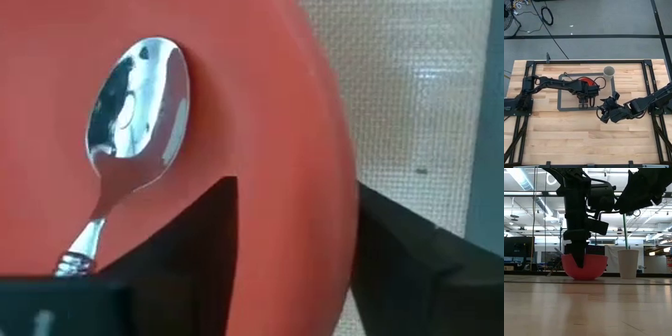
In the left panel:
1. Where does the silver spoon at column 139, row 113 sit, left or right, with respect to the gripper?
left
2. in my own camera frame should I move up or down so I'm pointing straight at the silver spoon at column 139, row 113
up
3. how far do the fingers have to go forward to get to the silver spoon at column 139, row 113
(Unit: cm)
2.4
